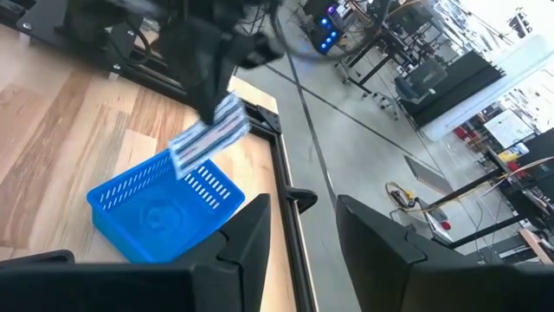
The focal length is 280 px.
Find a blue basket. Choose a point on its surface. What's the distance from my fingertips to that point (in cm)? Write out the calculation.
Where the fingertips would meet: pixel (305, 204), depth: about 10.9 cm
Blue basket: pixel (158, 212), depth: about 35.0 cm
Forward = object depth - fingertip depth = 35.0 - 10.9 = 24.1 cm
Right of the fingertips: about -15.9 cm
Down from the fingertips: about 5.1 cm
Total distance = sqrt(forward^2 + right^2 + down^2) = sqrt(24.1^2 + (-15.9)^2 + 5.1^2) = 29.3 cm
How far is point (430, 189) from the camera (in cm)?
384.0
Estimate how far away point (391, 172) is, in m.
3.385
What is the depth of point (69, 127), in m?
0.343
